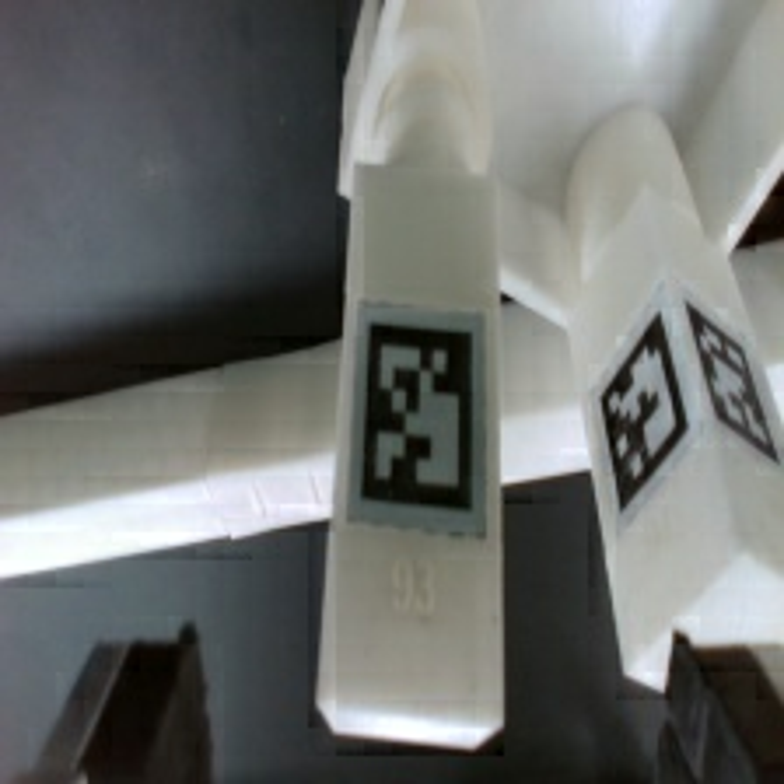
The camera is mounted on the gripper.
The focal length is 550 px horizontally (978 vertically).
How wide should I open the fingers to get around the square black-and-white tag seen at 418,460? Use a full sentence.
Measured across, the square black-and-white tag seen at 418,460 comes to 2.4 cm.
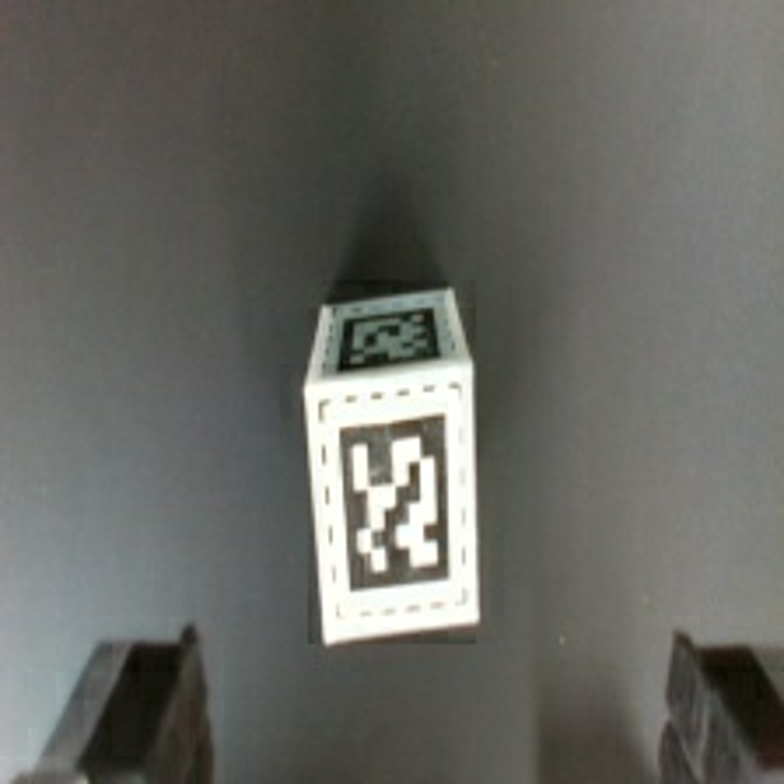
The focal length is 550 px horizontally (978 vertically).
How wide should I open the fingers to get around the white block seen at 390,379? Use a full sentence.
Measured across, the white block seen at 390,379 comes to 3.0 cm.
